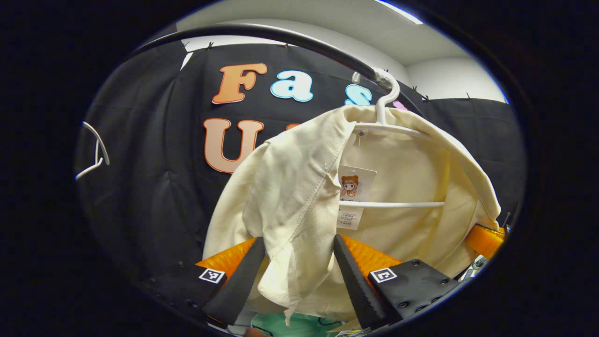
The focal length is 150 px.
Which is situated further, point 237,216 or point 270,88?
point 270,88

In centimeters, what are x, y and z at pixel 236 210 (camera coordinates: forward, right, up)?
(18.4, -8.6, -6.2)

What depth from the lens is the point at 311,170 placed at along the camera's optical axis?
0.133 metres

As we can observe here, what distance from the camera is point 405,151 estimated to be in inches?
6.09

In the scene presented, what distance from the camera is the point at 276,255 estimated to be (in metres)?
0.123

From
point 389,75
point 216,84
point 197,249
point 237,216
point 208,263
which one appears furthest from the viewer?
point 197,249

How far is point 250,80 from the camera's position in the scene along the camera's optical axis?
24.47 inches

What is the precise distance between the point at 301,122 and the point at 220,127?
15.90 inches

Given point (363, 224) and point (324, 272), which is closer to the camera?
point (324, 272)

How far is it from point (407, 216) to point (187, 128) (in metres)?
0.975

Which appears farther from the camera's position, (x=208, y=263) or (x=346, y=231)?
(x=346, y=231)

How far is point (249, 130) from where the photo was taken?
0.667 m

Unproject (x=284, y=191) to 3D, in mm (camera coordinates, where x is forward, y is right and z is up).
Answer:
(141, -14, -23)

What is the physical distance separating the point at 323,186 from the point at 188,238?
1.040m

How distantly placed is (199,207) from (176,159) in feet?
1.193

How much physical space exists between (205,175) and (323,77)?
919 mm

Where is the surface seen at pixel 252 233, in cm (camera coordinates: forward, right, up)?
(16.5, -5.8, -8.9)

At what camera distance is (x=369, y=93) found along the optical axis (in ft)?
2.634

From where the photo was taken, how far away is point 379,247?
180 mm

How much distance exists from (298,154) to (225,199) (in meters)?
0.120

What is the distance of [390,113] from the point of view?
0.475ft

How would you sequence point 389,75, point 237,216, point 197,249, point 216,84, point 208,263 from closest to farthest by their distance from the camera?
point 208,263 < point 389,75 < point 237,216 < point 216,84 < point 197,249

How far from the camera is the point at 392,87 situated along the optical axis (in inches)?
5.12
